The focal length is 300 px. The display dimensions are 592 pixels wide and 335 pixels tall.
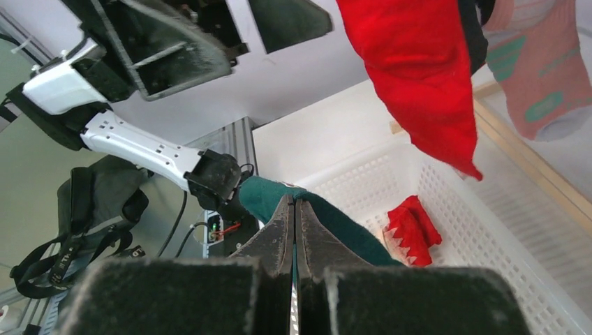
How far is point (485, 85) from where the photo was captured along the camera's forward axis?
1.836 feet

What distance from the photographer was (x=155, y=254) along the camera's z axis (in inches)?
23.88

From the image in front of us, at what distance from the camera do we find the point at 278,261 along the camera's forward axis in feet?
0.240

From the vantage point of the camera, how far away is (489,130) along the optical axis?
501mm

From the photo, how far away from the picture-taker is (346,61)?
754 mm

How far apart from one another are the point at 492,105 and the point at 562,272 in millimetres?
305

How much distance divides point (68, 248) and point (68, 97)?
43.0cm

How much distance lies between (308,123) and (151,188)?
426 millimetres

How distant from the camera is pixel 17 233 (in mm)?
837

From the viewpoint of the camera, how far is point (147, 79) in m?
0.196

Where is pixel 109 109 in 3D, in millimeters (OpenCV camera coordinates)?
(-329, -102, 519)

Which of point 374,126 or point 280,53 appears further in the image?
point 280,53

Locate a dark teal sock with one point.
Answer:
(269, 196)

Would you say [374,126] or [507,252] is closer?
[507,252]

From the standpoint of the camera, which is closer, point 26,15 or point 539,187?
point 539,187

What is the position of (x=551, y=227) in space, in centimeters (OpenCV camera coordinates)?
(33.0, 7.8, 38.8)

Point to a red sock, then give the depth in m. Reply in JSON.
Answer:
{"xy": [419, 70], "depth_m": 0.212}

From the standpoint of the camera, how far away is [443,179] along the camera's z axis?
0.381 metres

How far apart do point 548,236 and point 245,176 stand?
0.508m
